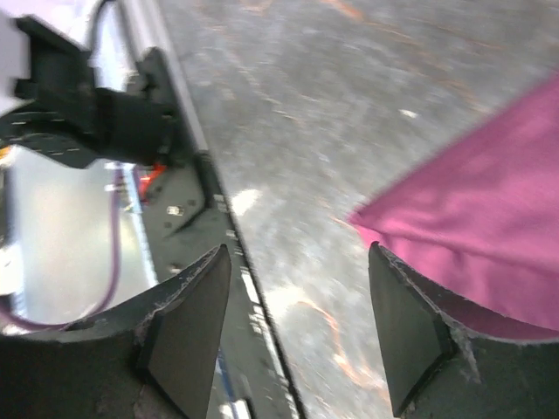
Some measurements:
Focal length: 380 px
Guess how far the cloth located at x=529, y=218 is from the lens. 185 mm
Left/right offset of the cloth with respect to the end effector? 113 mm to the right
